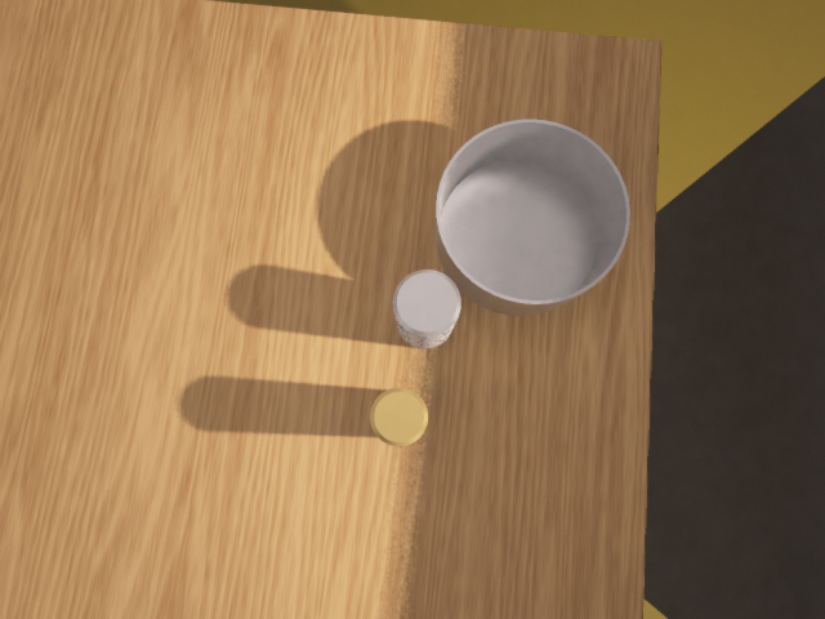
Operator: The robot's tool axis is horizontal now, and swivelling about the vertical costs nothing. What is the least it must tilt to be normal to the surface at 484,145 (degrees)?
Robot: 1°
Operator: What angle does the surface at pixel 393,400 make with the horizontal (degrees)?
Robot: 1°
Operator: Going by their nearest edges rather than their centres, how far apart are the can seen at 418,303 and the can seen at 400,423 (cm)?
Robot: 5.1 centimeters
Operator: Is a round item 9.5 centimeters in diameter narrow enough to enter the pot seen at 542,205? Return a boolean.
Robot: True
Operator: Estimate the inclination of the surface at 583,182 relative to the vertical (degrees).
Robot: 3°
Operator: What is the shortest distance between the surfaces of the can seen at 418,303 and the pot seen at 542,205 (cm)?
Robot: 1.9 centimeters
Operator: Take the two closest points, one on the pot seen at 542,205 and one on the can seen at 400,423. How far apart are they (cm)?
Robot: 12.5 centimeters
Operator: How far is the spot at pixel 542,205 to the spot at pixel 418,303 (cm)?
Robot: 23.8 centimeters
